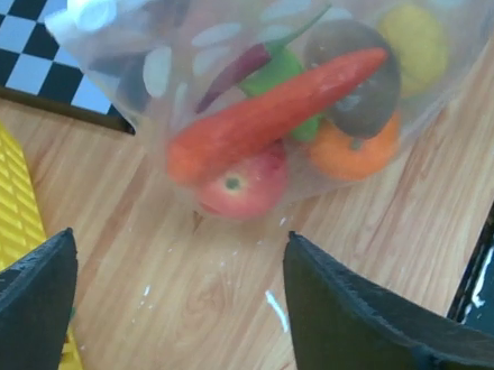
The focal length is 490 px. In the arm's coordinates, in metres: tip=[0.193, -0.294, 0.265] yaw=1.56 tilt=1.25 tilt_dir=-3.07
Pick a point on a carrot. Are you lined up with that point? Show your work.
Carrot: at (227, 136)
Spot straight below the gripper: (253, 314)
Gap right in the picture ≈ 0.002 m
Gap up in the picture ≈ 0.083 m
Picture right, in the arm's axes = (cos(yaw), sin(yaw)) = (cos(1.56), sin(1.56)) = (0.011, 1.000)
Picture up, in the arm's axes = (-sin(yaw), cos(yaw)) = (-1.000, 0.011)
Move = gap right * picture right + gap up * picture up = 0.002 * (0.011, 1.000) + 0.083 * (-1.000, 0.011) = (-0.083, 0.003) m
Goal = tip + move = (0.193, -0.294) + (-0.083, 0.003) = (0.110, -0.291) m
Length of the move = sqrt((-0.083)^2 + 0.003^2) = 0.083 m
Lined up (within 0.02 m)? 0.083 >= 0.02, so no
